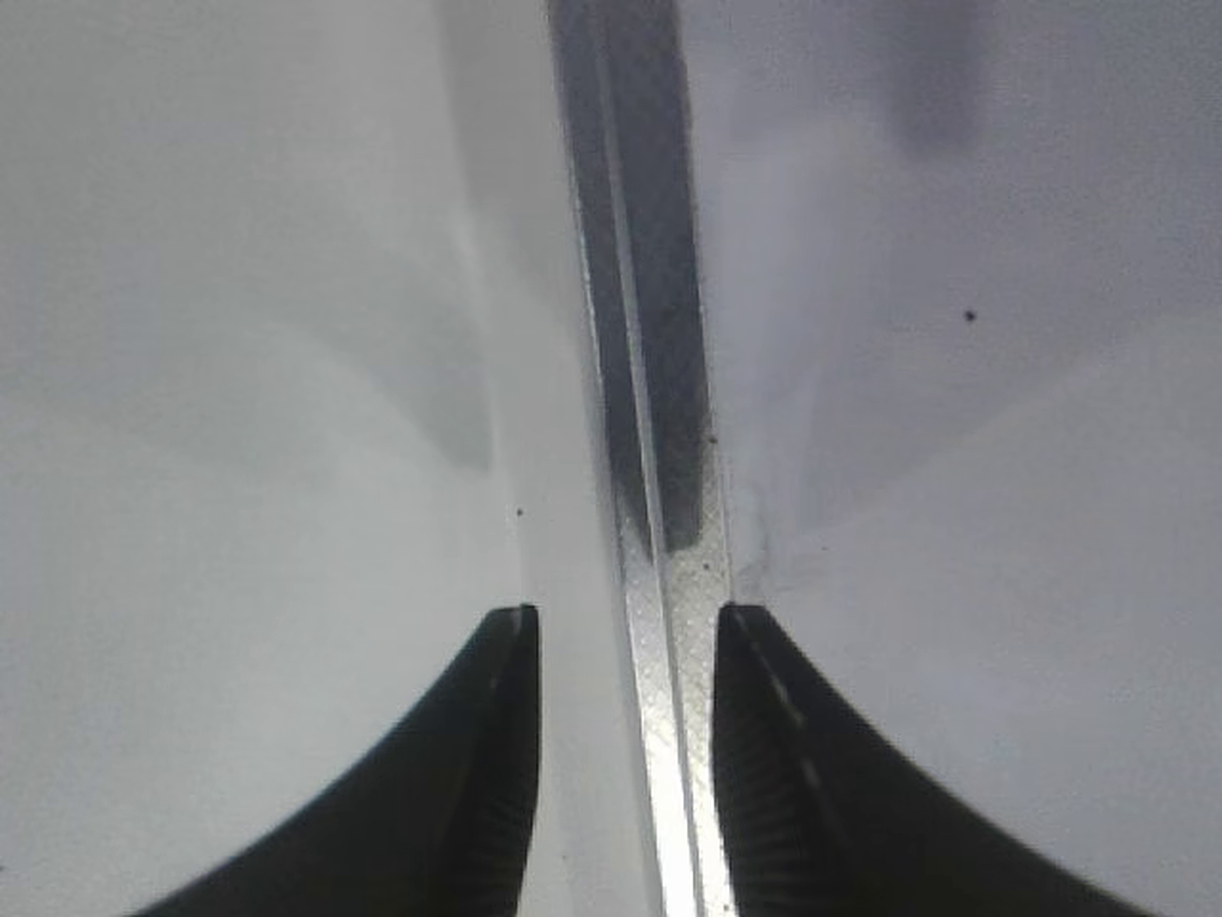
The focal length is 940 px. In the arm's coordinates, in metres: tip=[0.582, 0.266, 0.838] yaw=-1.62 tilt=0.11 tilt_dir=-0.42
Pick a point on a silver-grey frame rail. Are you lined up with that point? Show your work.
Silver-grey frame rail: at (659, 575)
Spot straight below the gripper: (618, 573)
Offset right in the picture ~ 0.007 m
Offset up in the picture ~ 0.000 m
Picture right, in the arm's axes = (cos(yaw), sin(yaw)) = (cos(-1.62), sin(-1.62)) = (-0.049, -0.999)
Picture up, in the arm's axes = (-sin(yaw), cos(yaw)) = (0.999, -0.049)
Move = offset right * picture right + offset up * picture up = 0.007 * (-0.049, -0.999) + 0.000 * (0.999, -0.049) = (0.000, -0.007) m
Goal = tip + move = (0.582, 0.266) + (0.000, -0.007) = (0.582, 0.259) m
Distance to move = sqrt(0.000**2 + (-0.007)**2) = 0.007 m
Lined up (within 0.02 m)? 0.007 < 0.02, so yes
